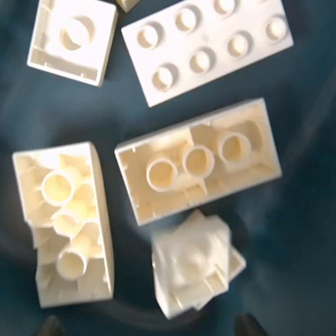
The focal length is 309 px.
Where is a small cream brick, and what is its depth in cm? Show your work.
Pixel: (197, 267)
Opposite edges: (154, 285), (231, 240)
Size in pixels = sqrt((231 - 154)^2 + (285 - 240)^2) = 89 px
True size ≈ 3.8 cm
Depth = focal length * true size / size in pixels = 309 * 3.8 / 89 = 13.2 cm
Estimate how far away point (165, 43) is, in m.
0.12
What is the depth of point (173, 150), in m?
0.13
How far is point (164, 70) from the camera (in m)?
0.12
